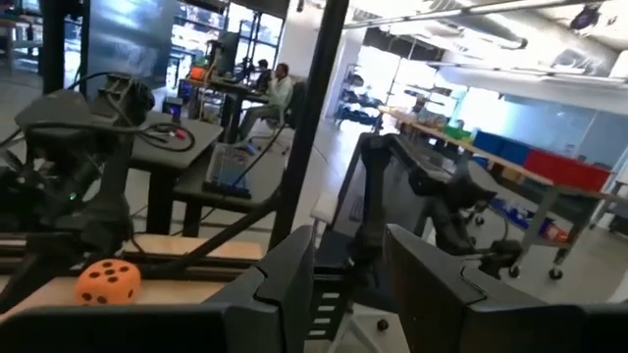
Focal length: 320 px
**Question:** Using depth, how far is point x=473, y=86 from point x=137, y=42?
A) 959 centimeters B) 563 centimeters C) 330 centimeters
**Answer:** B)

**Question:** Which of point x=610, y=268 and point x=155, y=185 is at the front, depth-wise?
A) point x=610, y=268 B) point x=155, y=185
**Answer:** B)

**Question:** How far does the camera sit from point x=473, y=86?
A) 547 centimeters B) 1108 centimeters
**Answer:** A)

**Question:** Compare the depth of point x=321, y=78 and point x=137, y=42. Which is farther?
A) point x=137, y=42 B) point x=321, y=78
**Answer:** A)

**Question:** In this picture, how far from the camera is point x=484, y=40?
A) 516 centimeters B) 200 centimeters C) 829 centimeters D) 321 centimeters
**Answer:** A)

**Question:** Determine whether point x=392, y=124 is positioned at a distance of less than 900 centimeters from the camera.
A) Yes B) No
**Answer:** A)

